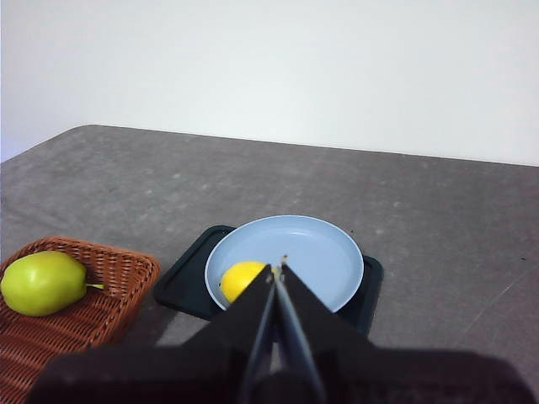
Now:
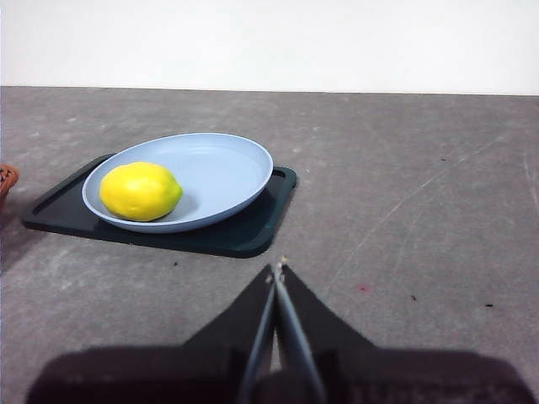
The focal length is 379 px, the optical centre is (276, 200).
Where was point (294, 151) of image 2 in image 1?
[377, 232]
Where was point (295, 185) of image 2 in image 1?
[381, 279]
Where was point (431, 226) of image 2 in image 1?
[510, 345]
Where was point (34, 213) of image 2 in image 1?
[165, 288]
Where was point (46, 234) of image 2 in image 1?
[176, 313]
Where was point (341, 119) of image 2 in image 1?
[421, 193]
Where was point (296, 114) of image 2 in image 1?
[376, 183]
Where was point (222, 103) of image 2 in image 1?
[306, 162]
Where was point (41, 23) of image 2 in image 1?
[148, 78]
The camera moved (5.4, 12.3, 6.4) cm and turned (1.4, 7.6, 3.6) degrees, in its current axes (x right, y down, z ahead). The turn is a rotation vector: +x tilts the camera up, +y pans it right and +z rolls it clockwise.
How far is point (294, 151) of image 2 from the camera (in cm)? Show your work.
Same point in image 1: (377, 232)
Lens distortion: small
Corrected for the turn = (377, 232) rotated by (-1.4, -7.6, -3.6) degrees = (327, 236)
Shift in y = 236 - 151 = 85 px
Pixels from centre = 236 - 200 = 36 px
Depth = (focal length * move down - pixels from centre * move ahead) / shift = (379 * 12.3 - 36 * 6.4) / 85 = (4661.7 - 230.4) / 85 = 4431.3 / 85 = 52.1 cm
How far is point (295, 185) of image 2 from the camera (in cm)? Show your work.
Same point in image 1: (381, 279)
Lens distortion: small
Corrected for the turn = (381, 279) rotated by (-1.4, -7.6, -3.6) degrees = (334, 281)
Shift in y = 281 - 185 = 96 px
Pixels from centre = 281 - 200 = 81 px
Depth = (focal length * move down - pixels from centre * move ahead) / shift = (379 * 12.3 - 81 * 6.4) / 96 = (4661.7 - 518.4) / 96 = 4143.3 / 96 = 43.2 cm
